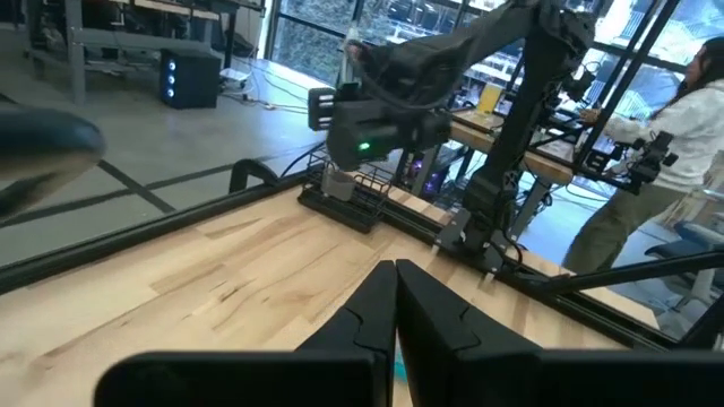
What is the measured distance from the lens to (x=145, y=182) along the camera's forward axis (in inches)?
84.23

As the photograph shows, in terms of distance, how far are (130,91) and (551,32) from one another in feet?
12.677

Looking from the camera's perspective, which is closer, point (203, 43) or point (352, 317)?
point (352, 317)

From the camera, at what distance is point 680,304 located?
223.8 centimetres

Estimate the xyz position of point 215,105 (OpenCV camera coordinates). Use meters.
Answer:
(-1.486, -1.011, 3.641)

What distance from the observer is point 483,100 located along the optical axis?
227.4 centimetres

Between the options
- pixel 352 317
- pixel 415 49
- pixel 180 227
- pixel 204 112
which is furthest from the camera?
pixel 204 112

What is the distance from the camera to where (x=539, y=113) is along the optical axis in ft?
1.839

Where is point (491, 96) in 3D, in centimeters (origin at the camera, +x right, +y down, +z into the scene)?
(78.6, -68.2, 225.8)

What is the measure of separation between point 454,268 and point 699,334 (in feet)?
1.205

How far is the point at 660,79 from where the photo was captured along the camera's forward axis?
3.605 metres

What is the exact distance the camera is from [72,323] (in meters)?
0.355

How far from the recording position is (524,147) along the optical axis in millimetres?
593

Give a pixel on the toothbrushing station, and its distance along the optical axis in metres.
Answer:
[343, 195], 0.644 metres

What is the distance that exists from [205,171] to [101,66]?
151.1 cm

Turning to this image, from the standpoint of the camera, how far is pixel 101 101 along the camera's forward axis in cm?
297.5

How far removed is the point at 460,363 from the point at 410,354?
3.2cm

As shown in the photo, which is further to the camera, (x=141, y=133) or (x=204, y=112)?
(x=204, y=112)
